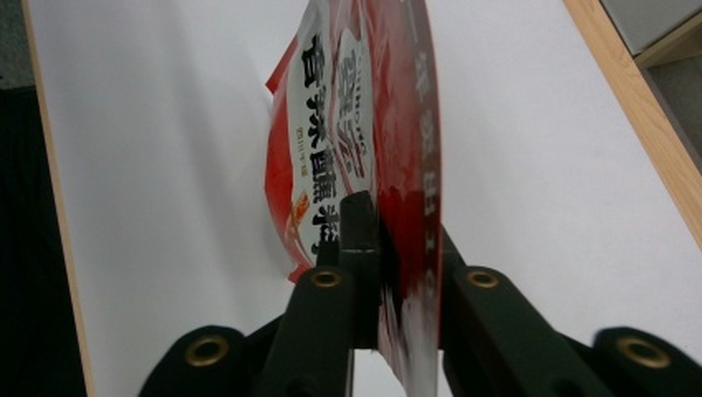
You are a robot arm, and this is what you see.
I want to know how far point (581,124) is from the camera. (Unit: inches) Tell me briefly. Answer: From where the picture was taken, point (581,124) is about 13.8 in away.
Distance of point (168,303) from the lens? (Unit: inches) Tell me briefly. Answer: The z-distance from the camera to point (168,303) is 8.9 in.
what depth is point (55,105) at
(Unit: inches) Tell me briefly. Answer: Point (55,105) has a depth from the camera of 9.7 in.
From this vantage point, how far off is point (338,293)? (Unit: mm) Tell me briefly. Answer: Seen from the camera, point (338,293) lies at a depth of 66 mm.
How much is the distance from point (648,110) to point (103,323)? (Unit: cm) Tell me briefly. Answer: In the real scene, point (648,110) and point (103,323) are separated by 55.4 cm, point to point.
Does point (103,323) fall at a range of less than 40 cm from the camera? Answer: yes
